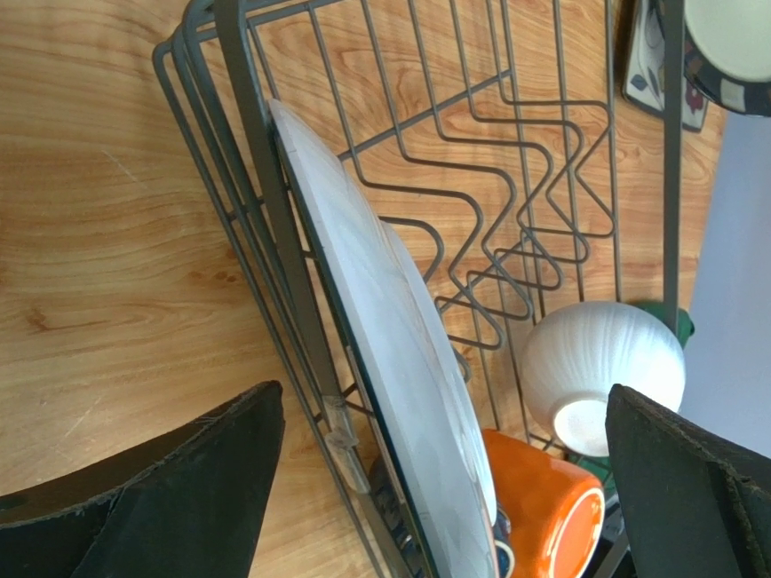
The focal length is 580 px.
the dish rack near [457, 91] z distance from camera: 342 mm.
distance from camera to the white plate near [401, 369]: 114 mm.
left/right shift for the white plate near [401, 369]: Left 8 mm.
